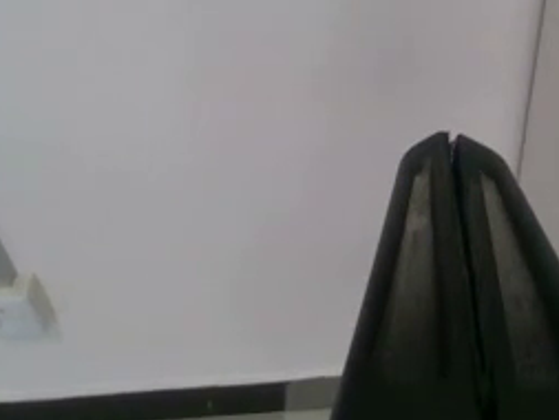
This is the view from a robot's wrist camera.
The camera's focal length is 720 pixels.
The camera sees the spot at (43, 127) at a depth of 69.3 centimeters.
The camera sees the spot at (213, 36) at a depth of 61.9 centimeters.
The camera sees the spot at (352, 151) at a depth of 69.8 centimeters.
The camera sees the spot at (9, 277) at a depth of 83.2 centimeters.
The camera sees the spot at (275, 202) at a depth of 75.1 centimeters.
